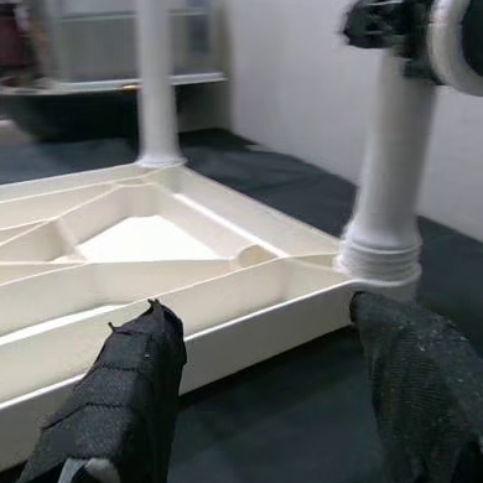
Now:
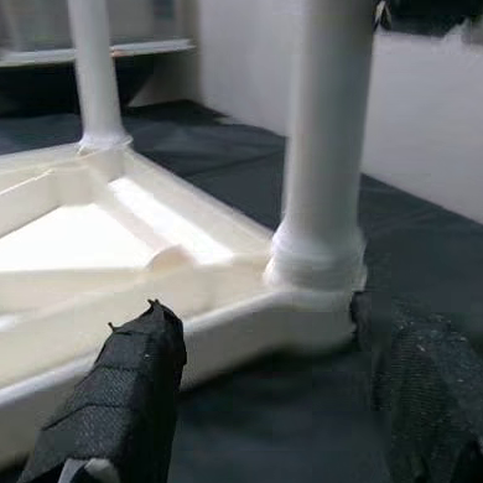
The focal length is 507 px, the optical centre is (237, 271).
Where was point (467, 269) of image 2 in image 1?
[481, 286]
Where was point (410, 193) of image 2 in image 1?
[429, 218]
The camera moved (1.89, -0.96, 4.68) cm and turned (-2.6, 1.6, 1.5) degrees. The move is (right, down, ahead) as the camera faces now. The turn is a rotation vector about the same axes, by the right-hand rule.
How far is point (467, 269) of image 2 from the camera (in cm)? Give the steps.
In image 1: (481, 286)
Lens distortion: small
Corrected for the turn = (481, 286) rotated by (2.6, -1.6, -1.5) degrees = (464, 257)
Disparity in y = 257 - 269 = -12 px
Pixels from centre = 257 - 271 = -14 px
Depth = (focal length * move down - pixels from centre * move ahead) / disparity = (507 * (-0.96) - (-14) * 4.68) / (-12) = (-486.72 - (-65.52)) / (-12) = -421.2 / (-12) = 35.1 cm
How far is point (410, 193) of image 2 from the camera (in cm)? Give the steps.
In image 1: (429, 218)
Lens distortion: small
Corrected for the turn = (429, 218) rotated by (2.6, -1.6, -1.5) degrees = (412, 190)
Disparity in y = 190 - 193 = -3 px, too small to triangulate
Depth: about 50.7 cm
